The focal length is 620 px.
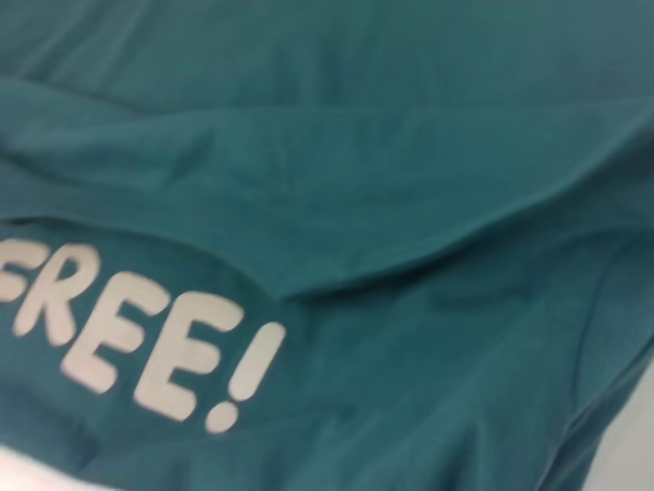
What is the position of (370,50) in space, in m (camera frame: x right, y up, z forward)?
(0.019, 0.098, 0.311)

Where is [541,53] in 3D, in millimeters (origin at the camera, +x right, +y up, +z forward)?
(96, 89, 289)

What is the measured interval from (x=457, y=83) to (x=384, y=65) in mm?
38

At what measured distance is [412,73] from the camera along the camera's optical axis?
0.30m

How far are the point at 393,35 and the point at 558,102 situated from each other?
0.09m

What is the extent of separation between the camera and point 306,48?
1.045 ft

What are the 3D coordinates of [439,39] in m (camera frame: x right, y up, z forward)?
(0.052, 0.102, 0.305)

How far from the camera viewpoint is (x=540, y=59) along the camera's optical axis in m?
0.29

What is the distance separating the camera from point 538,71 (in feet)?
0.94

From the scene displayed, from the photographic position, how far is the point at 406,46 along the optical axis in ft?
1.01

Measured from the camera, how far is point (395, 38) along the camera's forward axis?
31.1 cm

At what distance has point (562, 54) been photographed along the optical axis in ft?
0.94

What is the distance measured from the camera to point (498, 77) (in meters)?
0.29

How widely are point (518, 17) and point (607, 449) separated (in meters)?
0.20

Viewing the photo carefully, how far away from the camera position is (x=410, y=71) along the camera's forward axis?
0.30 meters
